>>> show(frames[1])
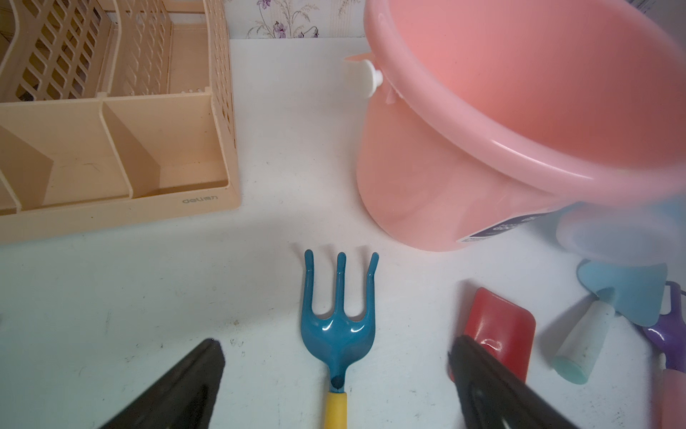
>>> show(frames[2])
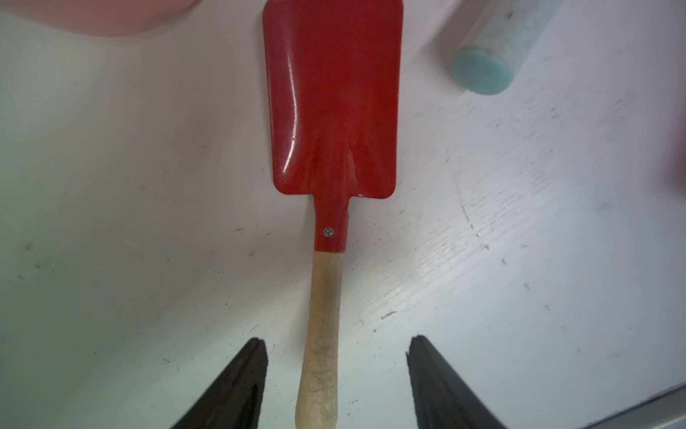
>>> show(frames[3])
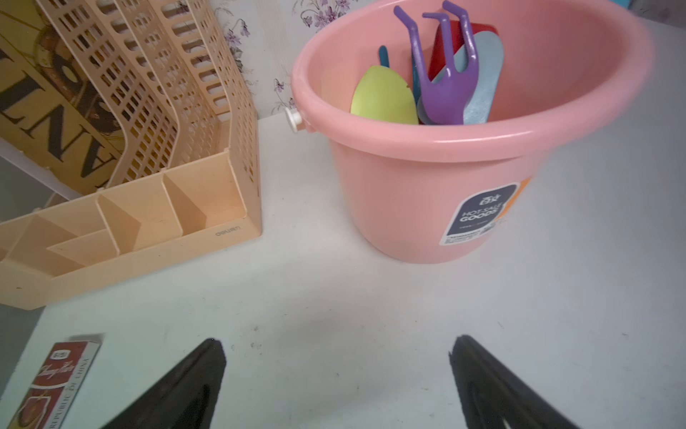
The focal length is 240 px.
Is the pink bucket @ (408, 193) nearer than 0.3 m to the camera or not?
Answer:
yes
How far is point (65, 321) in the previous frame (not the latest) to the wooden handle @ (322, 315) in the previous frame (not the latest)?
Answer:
0.218 m
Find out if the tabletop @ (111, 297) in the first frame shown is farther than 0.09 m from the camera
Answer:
yes
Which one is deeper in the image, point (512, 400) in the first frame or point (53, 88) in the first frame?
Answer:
point (53, 88) in the first frame
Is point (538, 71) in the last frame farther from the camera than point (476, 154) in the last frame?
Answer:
yes
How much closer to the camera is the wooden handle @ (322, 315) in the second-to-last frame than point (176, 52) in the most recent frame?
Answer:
0.274 m
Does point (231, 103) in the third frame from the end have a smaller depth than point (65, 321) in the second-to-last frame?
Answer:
no
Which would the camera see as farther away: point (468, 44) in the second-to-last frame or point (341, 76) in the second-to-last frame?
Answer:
point (341, 76) in the second-to-last frame
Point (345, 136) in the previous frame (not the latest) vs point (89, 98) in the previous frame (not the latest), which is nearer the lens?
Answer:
point (345, 136) in the previous frame (not the latest)
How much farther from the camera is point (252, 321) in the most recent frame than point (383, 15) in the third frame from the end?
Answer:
0.133 m
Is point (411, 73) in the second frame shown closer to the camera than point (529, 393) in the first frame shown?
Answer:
no
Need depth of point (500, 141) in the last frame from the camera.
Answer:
0.104 m
